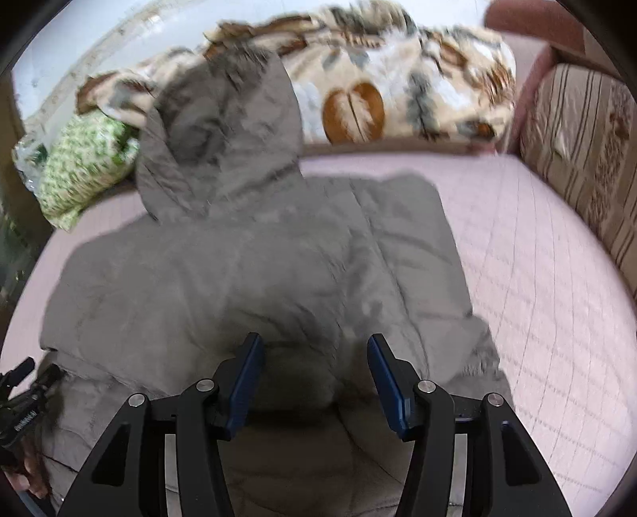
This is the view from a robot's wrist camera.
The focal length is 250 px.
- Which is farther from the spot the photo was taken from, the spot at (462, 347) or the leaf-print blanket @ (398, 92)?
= leaf-print blanket @ (398, 92)
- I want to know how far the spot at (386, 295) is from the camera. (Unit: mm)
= 146
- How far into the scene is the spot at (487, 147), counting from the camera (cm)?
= 37.0
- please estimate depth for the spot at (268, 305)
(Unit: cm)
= 13.4
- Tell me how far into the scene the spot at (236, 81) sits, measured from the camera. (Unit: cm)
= 28.3
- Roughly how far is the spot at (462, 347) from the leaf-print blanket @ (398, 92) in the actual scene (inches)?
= 15.2
